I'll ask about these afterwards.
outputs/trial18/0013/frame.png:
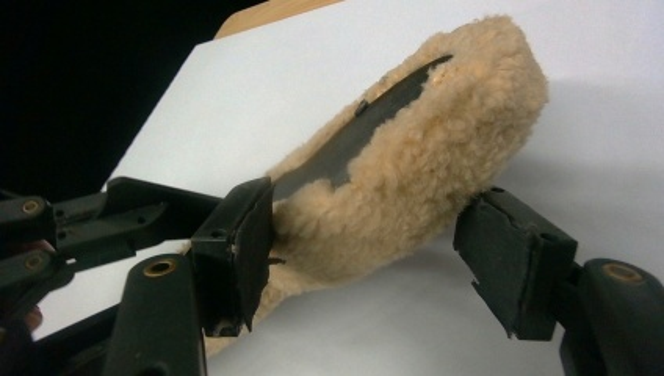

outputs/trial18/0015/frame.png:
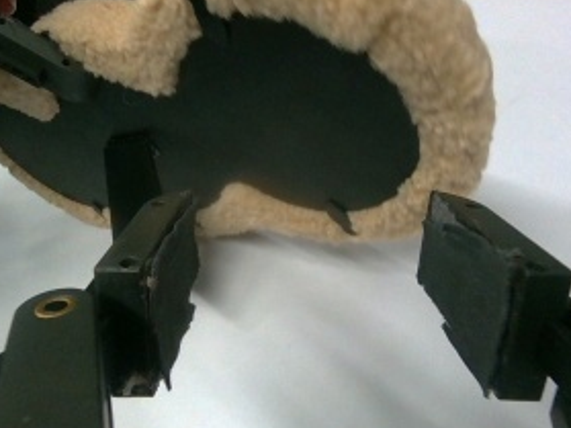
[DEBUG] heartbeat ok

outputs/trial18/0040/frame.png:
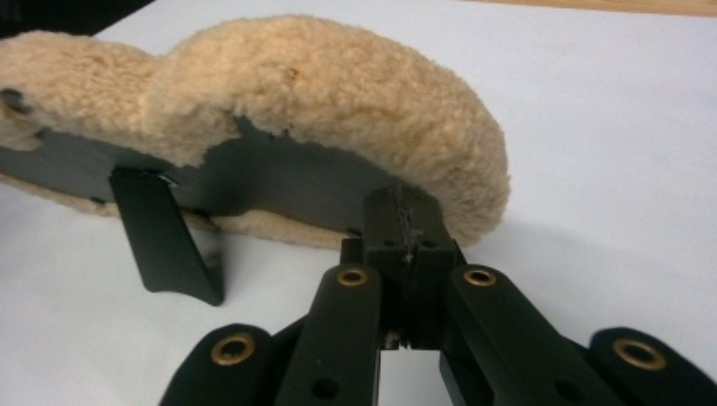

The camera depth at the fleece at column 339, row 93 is nine centimetres.
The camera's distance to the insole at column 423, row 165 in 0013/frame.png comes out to nine centimetres.
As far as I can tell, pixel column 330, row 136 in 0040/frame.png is nine centimetres from the camera.
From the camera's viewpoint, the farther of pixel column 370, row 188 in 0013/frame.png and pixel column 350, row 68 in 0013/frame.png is pixel column 350, row 68 in 0013/frame.png.
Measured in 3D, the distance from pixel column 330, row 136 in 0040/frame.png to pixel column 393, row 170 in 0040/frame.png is two centimetres.
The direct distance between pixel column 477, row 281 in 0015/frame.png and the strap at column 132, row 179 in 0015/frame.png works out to seventeen centimetres.
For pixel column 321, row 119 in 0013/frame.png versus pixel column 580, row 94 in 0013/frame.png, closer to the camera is pixel column 580, row 94 in 0013/frame.png.
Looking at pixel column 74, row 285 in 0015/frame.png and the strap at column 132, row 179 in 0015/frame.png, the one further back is pixel column 74, row 285 in 0015/frame.png.
